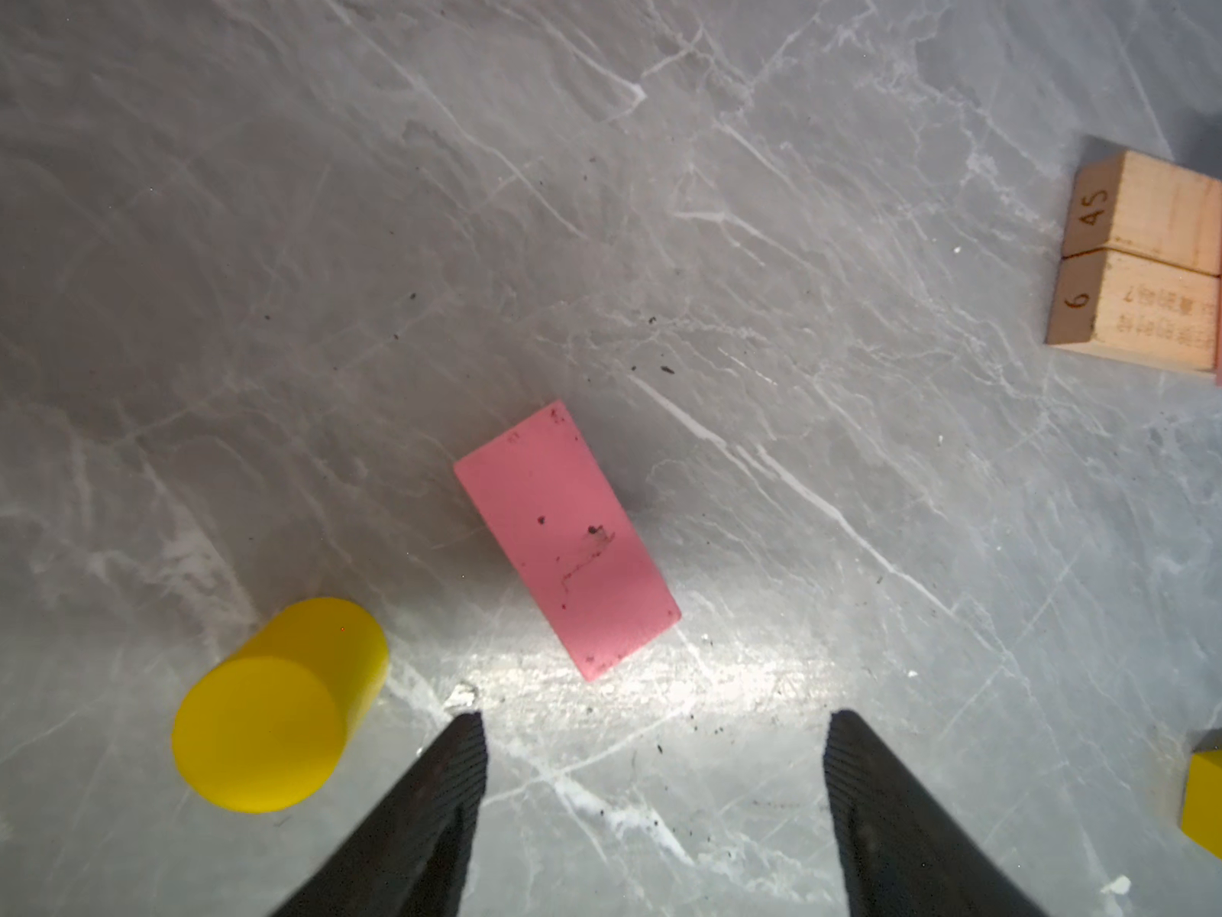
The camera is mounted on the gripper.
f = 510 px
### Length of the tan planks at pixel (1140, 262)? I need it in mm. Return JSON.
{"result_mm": 49}

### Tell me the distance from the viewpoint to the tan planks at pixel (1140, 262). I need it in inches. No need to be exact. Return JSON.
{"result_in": 6}

